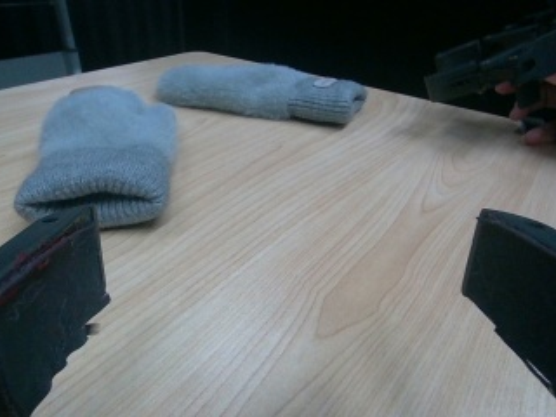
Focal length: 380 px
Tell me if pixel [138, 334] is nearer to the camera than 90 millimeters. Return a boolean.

false

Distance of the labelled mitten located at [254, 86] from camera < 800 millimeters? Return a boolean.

true

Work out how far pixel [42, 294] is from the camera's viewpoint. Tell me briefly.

64 millimeters, roughly.

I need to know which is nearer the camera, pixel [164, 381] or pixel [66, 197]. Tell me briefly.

Going with pixel [164, 381].

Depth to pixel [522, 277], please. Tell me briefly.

Roughly 81 millimeters from the viewpoint.

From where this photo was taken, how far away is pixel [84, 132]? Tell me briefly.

253 millimeters or so.

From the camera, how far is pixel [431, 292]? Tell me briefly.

I'd say 189 millimeters.

